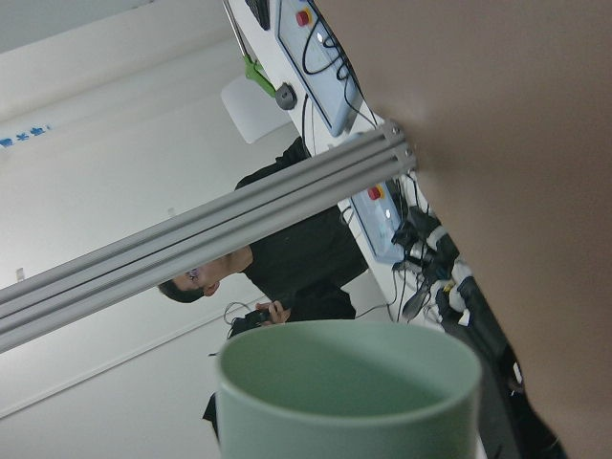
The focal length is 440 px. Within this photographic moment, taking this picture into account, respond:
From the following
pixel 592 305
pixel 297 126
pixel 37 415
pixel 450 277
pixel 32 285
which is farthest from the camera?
pixel 37 415

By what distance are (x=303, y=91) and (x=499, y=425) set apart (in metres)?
0.88

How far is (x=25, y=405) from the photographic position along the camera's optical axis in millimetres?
2188

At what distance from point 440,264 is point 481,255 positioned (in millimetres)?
253

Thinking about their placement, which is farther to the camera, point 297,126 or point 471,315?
point 297,126

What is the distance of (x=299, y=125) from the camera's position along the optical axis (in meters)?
1.32

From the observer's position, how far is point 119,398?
224.7cm

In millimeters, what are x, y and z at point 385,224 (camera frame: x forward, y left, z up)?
(978, -174, 17)

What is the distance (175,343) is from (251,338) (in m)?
2.30

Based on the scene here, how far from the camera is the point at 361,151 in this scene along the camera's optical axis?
22.70 inches

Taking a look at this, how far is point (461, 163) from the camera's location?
498mm

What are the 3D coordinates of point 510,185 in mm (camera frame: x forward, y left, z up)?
(441, -202, 46)

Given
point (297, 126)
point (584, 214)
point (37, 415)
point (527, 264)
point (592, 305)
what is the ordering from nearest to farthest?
point (584, 214) < point (592, 305) < point (527, 264) < point (297, 126) < point (37, 415)

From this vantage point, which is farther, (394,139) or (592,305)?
(394,139)

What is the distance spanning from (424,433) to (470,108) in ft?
1.20

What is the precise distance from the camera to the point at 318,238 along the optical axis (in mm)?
1583

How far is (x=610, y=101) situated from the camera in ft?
1.02

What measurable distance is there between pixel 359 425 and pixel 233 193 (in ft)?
1.38

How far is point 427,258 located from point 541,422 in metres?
0.33

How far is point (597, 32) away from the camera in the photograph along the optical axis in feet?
0.97

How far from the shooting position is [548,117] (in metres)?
0.36

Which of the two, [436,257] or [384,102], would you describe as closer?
[384,102]

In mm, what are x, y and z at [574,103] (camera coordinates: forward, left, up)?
(337, -203, 98)
